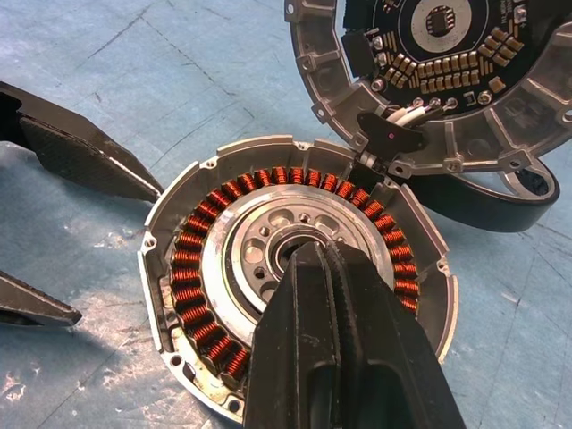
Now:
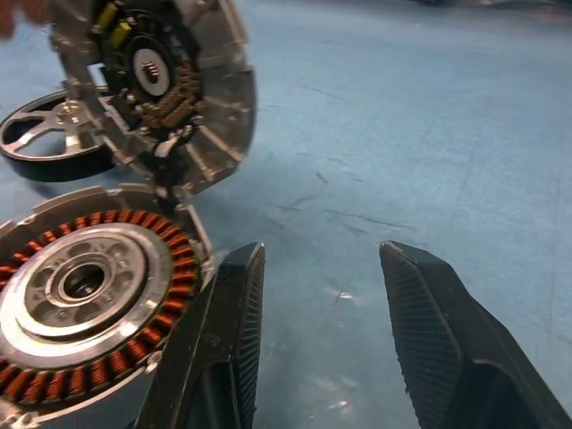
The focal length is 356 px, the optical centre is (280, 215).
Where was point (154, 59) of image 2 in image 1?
[458, 7]
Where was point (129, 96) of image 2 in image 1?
[375, 40]
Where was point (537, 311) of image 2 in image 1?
out of view
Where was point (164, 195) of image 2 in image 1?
[369, 165]
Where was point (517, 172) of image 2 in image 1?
out of view
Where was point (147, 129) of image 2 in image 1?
[381, 84]
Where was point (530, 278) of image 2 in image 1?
out of view
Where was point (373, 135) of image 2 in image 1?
hidden
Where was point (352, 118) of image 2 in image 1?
hidden
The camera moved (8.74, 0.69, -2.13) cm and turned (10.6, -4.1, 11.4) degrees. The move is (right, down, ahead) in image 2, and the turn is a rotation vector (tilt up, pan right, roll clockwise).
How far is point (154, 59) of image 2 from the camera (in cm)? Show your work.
Same point in image 1: (458, 7)
Lens distortion: small
With the camera's turn undone = (458, 7) rotated by (-10.6, 4.1, -11.4) degrees = (436, 52)
Disparity in x = 436 - 154 = 282 px
Pixels from centre = 436 - 280 = 156 px
Depth = (focal length × move right - pixels from centre × move ahead) / disparity = (356 × 8.74 - 156 × (-2.13)) / 282 = (3111.44 - (-332.28)) / 282 = 3443.72 / 282 = 12.2 cm
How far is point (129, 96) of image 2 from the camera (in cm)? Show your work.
Same point in image 1: (375, 40)
Lens distortion: small
With the camera's turn undone = (375, 40) rotated by (-10.6, 4.1, -11.4) degrees = (366, 97)
Disparity in x = 366 - 129 = 237 px
Pixels from centre = 366 - 280 = 86 px
Depth = (focal length × move right - pixels from centre × move ahead) / disparity = (356 × 8.74 - 86 × (-2.13)) / 237 = (3111.44 - (-183.18)) / 237 = 3294.62 / 237 = 13.9 cm
